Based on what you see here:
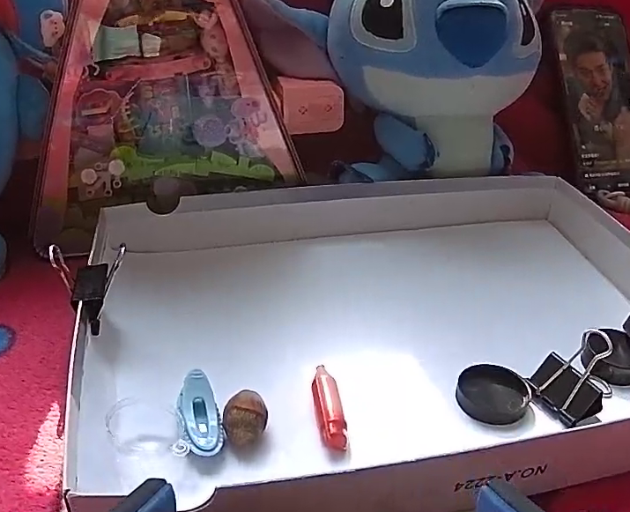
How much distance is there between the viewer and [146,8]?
0.352 metres

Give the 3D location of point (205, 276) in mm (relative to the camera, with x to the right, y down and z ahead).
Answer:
(-60, 11, 360)

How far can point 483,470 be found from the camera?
21.0 centimetres

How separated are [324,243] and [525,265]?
0.122m

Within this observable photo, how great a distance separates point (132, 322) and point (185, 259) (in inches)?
2.73

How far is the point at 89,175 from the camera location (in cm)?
37.9

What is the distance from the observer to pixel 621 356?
0.291m

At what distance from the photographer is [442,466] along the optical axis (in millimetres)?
204

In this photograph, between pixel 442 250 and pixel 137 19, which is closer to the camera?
pixel 137 19

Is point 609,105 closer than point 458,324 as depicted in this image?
No

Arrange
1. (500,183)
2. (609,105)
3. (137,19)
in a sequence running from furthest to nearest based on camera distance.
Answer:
(609,105) → (500,183) → (137,19)

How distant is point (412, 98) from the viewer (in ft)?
1.312

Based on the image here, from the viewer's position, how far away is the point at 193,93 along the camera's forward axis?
1.250 ft

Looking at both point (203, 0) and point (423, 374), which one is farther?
point (203, 0)

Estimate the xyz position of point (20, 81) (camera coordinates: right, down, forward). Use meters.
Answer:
(-0.177, -0.109, 0.361)

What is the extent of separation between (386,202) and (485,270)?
7.5 centimetres

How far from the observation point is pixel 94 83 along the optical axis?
0.363 m

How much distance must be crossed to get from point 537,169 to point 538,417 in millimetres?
295

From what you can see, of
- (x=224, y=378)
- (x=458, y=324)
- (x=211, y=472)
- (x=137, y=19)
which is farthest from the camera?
(x=137, y=19)

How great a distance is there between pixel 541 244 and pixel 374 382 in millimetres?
181

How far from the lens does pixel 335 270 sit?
0.369 meters

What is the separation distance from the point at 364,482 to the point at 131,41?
0.923ft

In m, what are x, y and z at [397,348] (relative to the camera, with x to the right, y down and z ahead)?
(0.039, 0.043, 0.306)
